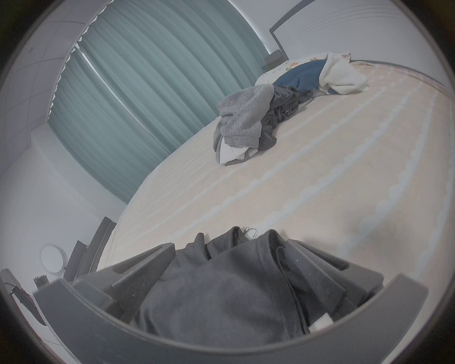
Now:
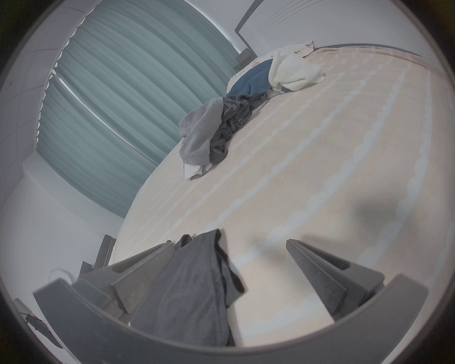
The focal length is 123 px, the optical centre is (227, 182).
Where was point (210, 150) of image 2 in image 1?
[261, 133]
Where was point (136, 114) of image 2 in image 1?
[156, 99]
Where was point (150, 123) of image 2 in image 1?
[169, 109]
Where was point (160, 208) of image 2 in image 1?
[180, 194]
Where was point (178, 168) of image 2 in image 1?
[202, 154]
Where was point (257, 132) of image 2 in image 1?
[311, 124]
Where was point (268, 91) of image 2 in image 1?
[314, 90]
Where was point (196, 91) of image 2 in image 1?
[221, 84]
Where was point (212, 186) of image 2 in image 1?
[264, 172]
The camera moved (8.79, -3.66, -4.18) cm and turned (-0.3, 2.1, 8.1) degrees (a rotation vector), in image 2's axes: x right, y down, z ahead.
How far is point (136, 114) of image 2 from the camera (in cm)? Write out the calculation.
In image 1: (156, 99)
Lens distortion: too large to triangulate
Estimated depth: about 113.2 cm
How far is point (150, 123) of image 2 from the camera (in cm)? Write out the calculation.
In image 1: (169, 109)
Lens distortion: too large to triangulate
Estimated depth: about 124.1 cm
